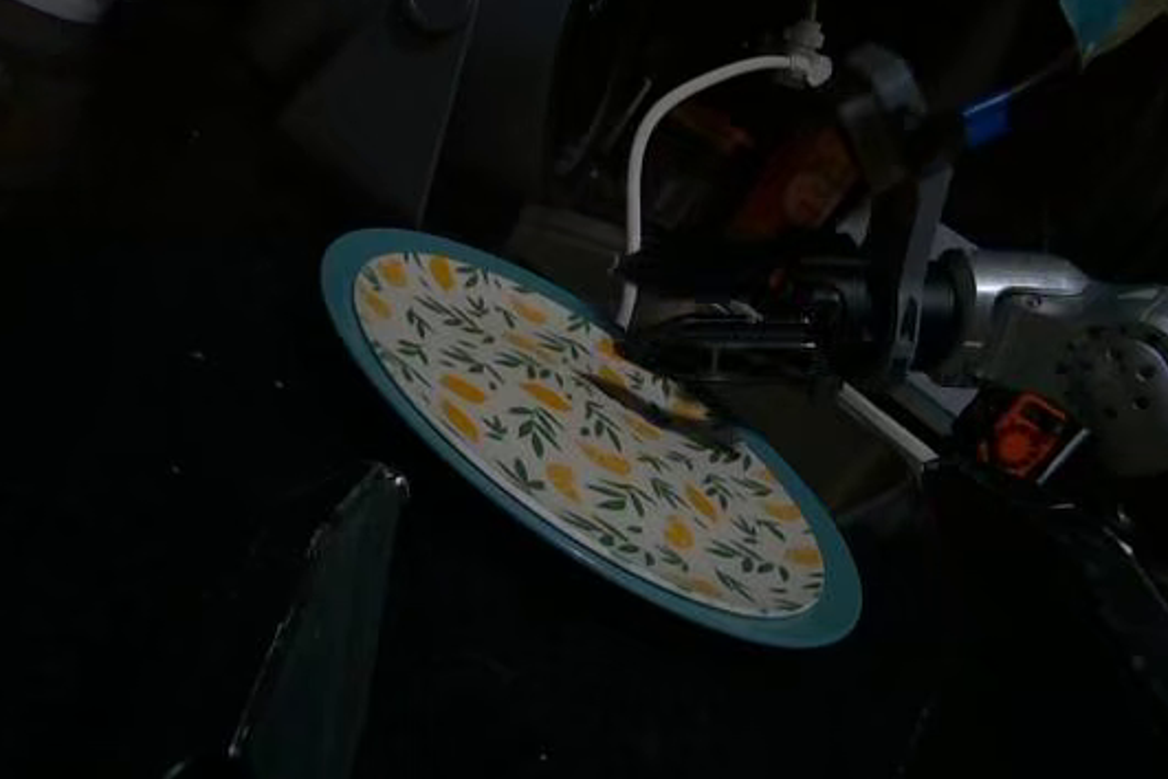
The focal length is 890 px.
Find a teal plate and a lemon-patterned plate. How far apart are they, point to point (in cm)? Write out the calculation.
Teal plate: at (832, 617), depth ≈ 26.9 cm
Lemon-patterned plate: at (485, 353), depth ≈ 30.2 cm
Difference in the image plane ≈ 13.6 cm
Depth difference = 30.2 - 26.9 = 3.3 cm
Straight-line distance = sqrt(difference in the image plane^2 + depth difference^2) = sqrt(13.6^2 + 3.3^2) = 14.0 cm
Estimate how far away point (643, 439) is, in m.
0.316
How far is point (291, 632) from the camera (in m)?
0.071
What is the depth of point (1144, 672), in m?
0.067
